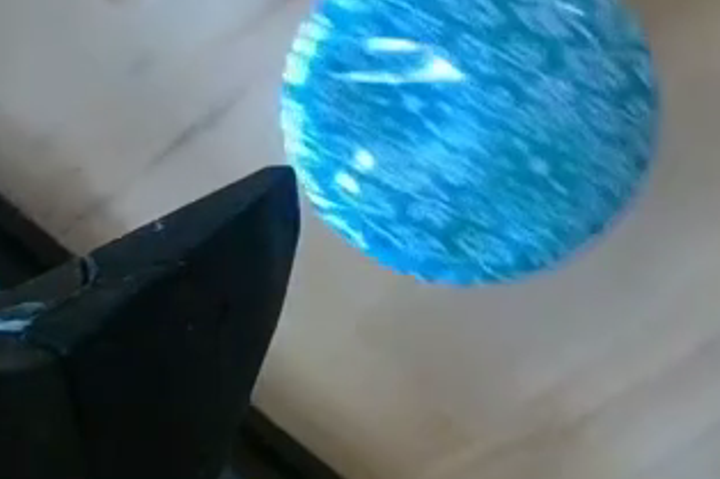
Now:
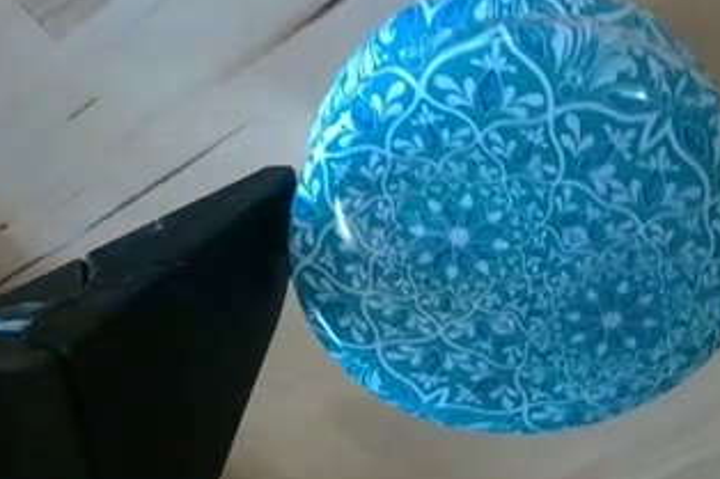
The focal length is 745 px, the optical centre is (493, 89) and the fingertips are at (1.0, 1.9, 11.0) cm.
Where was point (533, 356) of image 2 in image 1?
[482, 204]
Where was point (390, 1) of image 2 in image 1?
out of view
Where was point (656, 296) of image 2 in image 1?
[573, 146]
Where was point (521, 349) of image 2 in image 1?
[473, 197]
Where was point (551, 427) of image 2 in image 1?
[506, 272]
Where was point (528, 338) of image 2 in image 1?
[477, 187]
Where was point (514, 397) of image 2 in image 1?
[472, 243]
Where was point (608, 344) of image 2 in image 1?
[542, 192]
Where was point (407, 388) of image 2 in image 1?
[387, 241]
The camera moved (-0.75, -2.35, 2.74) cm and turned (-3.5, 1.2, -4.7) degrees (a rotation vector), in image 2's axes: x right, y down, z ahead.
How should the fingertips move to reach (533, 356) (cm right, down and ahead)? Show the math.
Match in image 1: (482, 204)
Lens distortion: small
With the camera's turn undone = (482, 204) rotated by (3.5, -1.2, 4.7) degrees = (459, 156)
Shift in y = 156 - 356 = -200 px
Pixels from centre = 156 - 89 = 67 px
Depth = (focal length * move down - pixels from centre * move ahead) / shift = (745 * (-2.35) - 67 * 2.74) / (-200) = (-1750.75 - 183.58) / (-200) = -1934.33 / (-200) = 9.7 cm
Right of the camera = (x - centre x) * depth / focal length = (533 - 493) * 9.7 / 745 = 0.5 cm
Down from the camera = (y - centre y) * depth / focal length = (356 - 89) * 9.7 / 745 = 3.5 cm
Offset = (right, down, depth) - fingertips = (0.5, 3.5, 9.7) - (1.0, 1.9, 11.0) = (-0.5, 1.6, -1.3) cm
Would closing now pinch that exact spot? maybe
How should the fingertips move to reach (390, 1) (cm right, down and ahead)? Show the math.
Match in image 1: out of view, so can't triangulate
Depth by eye: about 11.4 cm
Right of the camera = (x - centre x) * depth / focal length = (390 - 493) * 11.4 / 745 = -1.6 cm
Down from the camera = (y - centre y) * depth / focal length = (1 - 89) * 11.4 / 745 = -1.3 cm
Offset = (right, down, depth) - fingertips = (-1.6, -1.3, 11.4) - (1.0, 1.9, 11.0) = (-2.6, -3.2, 0.4) cm
Would closing now pinch that exact spot? no
